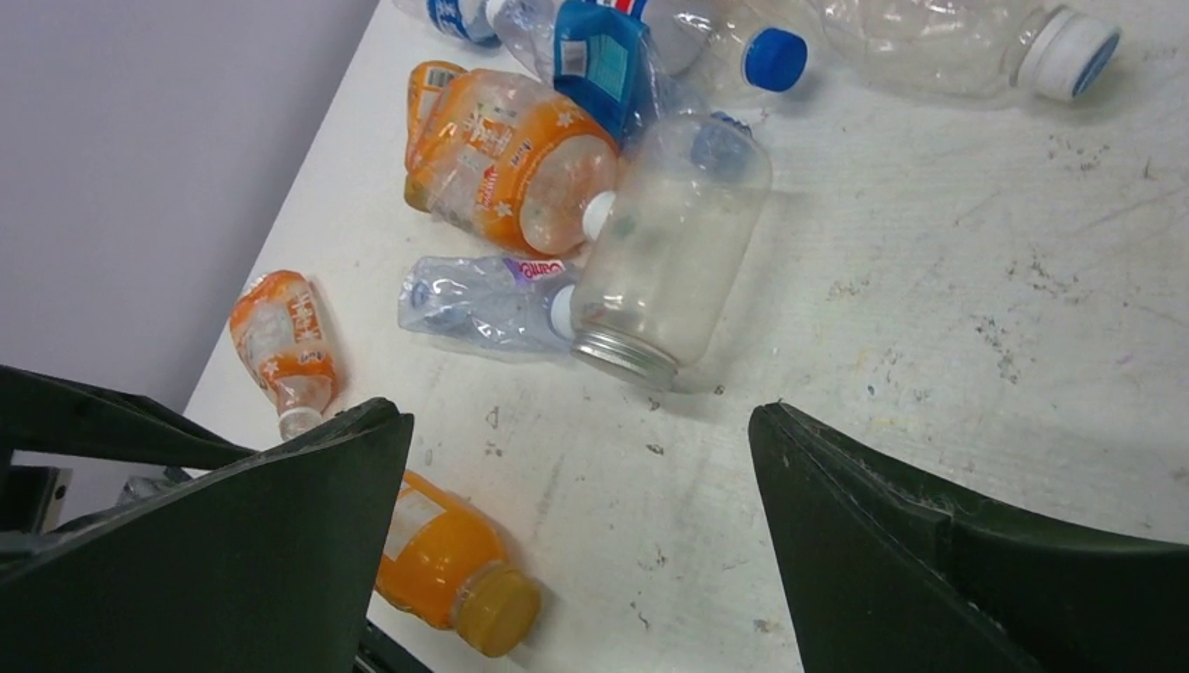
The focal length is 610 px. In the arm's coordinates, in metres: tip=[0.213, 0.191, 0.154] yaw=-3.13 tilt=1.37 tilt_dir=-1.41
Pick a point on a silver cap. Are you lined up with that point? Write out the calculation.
Silver cap: pixel (626, 358)
Where the gripper would land if lowered vertically: (791, 504)
Offset right in the image ≈ -0.050 m
Offset up in the image ≈ 0.063 m
Image right, in the arm's axes = (cos(yaw), sin(yaw)) = (cos(-3.13), sin(-3.13)) = (-1.000, -0.012)
Image up, in the arm's axes = (-sin(yaw), cos(yaw)) = (0.012, -1.000)
Move = offset right × image right + offset up × image up = -0.050 × (-1.000, -0.012) + 0.063 × (0.012, -1.000) = (0.051, -0.062) m
New position = tip + move = (0.213, 0.191) + (0.051, -0.062) = (0.264, 0.129) m
Distance to move = √(0.051² + (-0.062)²) = 0.080 m
Lined up (within 0.02 m)? 0.080 ≥ 0.02, so no
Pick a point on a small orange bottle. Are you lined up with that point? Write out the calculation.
Small orange bottle: pixel (447, 581)
Where the gripper would land if lowered vertically: (791, 504)
Offset right in the image ≈ -0.157 m
Offset up in the image ≈ -0.028 m
Image right, in the arm's axes = (cos(yaw), sin(yaw)) = (cos(-3.13), sin(-3.13)) = (-1.000, -0.012)
Image up, in the arm's axes = (-sin(yaw), cos(yaw)) = (0.012, -1.000)
Move = offset right × image right + offset up × image up = -0.157 × (-1.000, -0.012) + (-0.028) × (0.012, -1.000) = (0.157, 0.030) m
New position = tip + move = (0.213, 0.191) + (0.157, 0.030) = (0.370, 0.221) m
Distance to move = √(0.157² + 0.030²) = 0.160 m
Lined up (within 0.02 m)? 0.160 ≥ 0.02, so no
